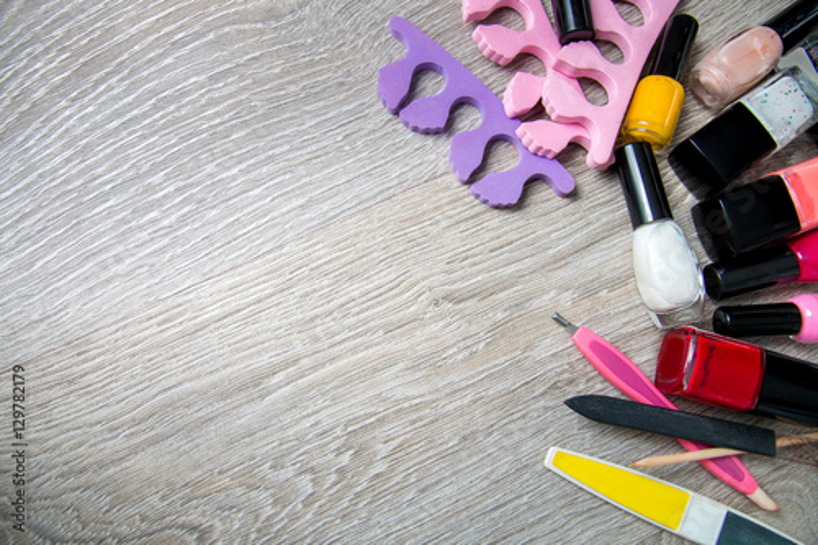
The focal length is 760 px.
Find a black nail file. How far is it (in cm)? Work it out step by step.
Pixel: (676, 424)
Edges: (566, 401), (774, 444)
Apparent span = sqrt((774 - 566)^2 + (444 - 401)^2) = 212 px
Real span ≈ 8.0 cm
Distance from the camera = focal length * real span / apparent span = 760 * 8.0 / 212 = 28.7 cm
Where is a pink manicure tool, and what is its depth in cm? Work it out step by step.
Pixel: (656, 398)
Edges: (557, 315), (776, 509)
Apparent span = sqrt((776 - 557)^2 + (509 - 315)^2) = 293 px
Real span ≈ 11.3 cm
Distance from the camera = focal length * real span / apparent span = 760 * 11.3 / 293 = 29.3 cm
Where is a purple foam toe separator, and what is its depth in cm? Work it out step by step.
Pixel: (470, 139)
Edges: (390, 23), (565, 195)
Apparent span = sqrt((565 - 390)^2 + (195 - 23)^2) = 245 px
Real span ≈ 9.9 cm
Distance from the camera = focal length * real span / apparent span = 760 * 9.9 / 245 = 30.7 cm
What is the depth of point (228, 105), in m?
0.308
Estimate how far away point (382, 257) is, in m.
0.300
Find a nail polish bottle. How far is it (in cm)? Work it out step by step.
Pixel: (658, 243)
Edges: (630, 144), (681, 323)
Apparent span = sqrt((681 - 630)^2 + (323 - 144)^2) = 186 px
Real span ≈ 7.1 cm
Distance from the camera = focal length * real span / apparent span = 760 * 7.1 / 186 = 29.0 cm
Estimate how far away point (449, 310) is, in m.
0.299
